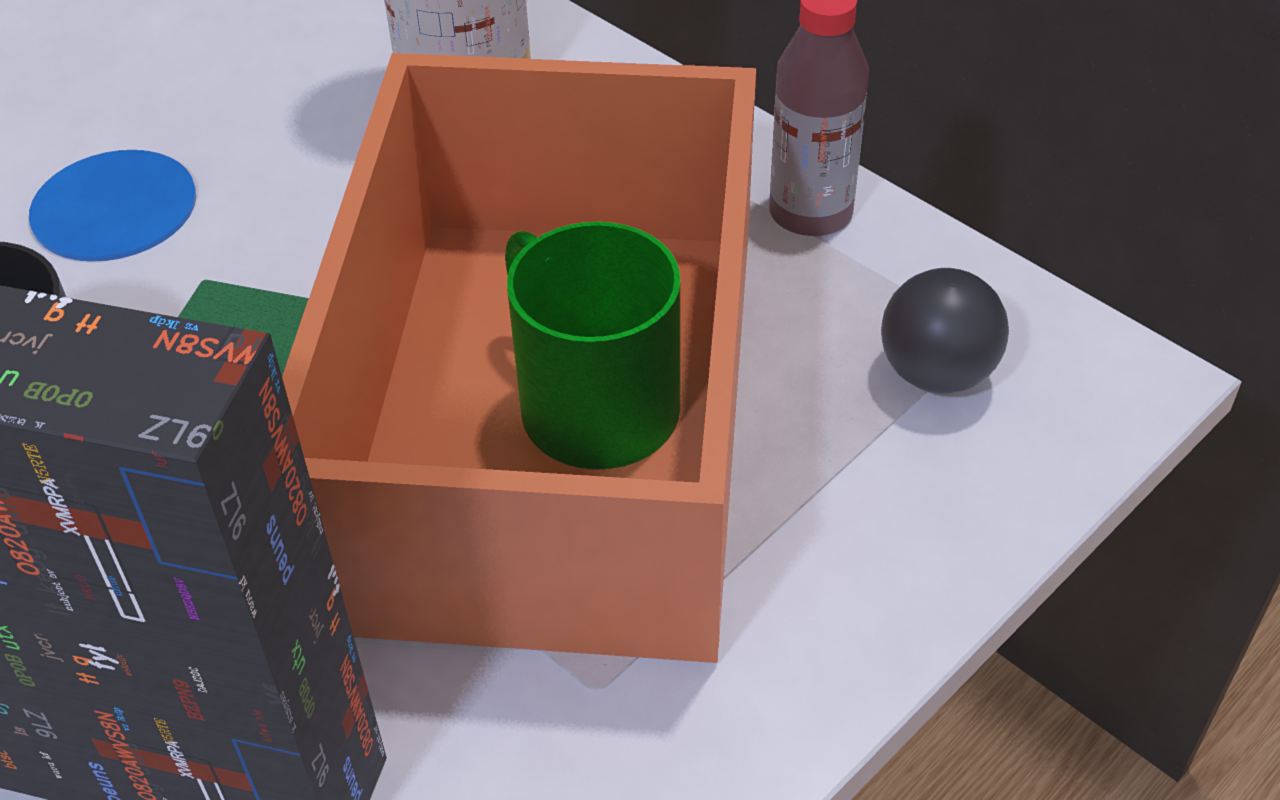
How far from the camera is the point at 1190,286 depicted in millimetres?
1196

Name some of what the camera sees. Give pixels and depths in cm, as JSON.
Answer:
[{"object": "coaster", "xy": [112, 205], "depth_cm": 95.8}, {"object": "ball", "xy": [945, 330], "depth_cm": 79.6}]

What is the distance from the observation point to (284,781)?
616mm

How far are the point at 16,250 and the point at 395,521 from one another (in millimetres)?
263

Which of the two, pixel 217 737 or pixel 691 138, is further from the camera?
pixel 691 138

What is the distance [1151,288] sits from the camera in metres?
1.225

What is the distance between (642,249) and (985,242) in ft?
0.801

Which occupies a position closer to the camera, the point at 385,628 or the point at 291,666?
the point at 291,666

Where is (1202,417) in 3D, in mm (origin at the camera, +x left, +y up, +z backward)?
(-300, -9, -834)

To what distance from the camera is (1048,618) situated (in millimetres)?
1565

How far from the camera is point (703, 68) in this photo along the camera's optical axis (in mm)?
844

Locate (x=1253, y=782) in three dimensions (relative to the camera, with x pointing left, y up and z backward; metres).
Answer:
(-0.612, -0.382, -1.558)

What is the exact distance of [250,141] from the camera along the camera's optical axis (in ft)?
3.293

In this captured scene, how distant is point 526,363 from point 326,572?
212 millimetres

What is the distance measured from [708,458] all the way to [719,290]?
0.336ft

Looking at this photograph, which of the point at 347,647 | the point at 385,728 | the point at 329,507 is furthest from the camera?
the point at 385,728

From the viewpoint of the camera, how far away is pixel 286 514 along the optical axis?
54.1cm

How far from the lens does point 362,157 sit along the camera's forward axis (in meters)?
0.798
